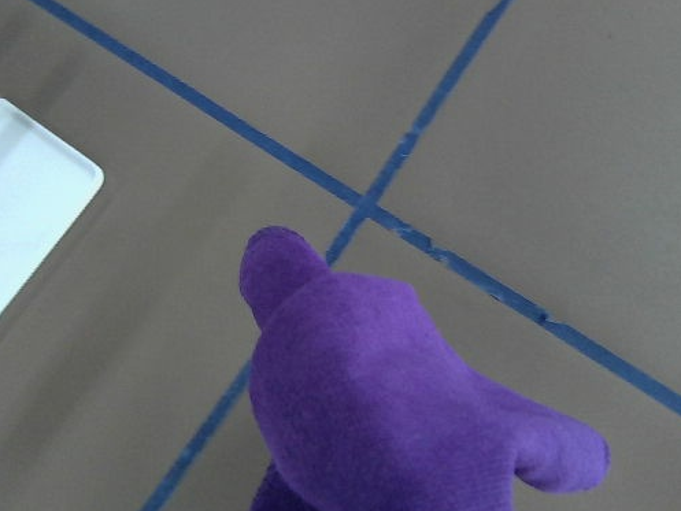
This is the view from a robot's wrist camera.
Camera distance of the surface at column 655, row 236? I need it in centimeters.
The depth is 38.0 cm.
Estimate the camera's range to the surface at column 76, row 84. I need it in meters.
Looks like 0.451 m.
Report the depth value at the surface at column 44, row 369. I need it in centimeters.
The camera is 40.6 cm from the surface at column 44, row 369.
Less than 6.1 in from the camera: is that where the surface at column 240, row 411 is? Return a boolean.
false
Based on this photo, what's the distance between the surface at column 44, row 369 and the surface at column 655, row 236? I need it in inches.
About 15.2 in apart.
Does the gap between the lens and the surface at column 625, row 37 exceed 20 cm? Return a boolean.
true
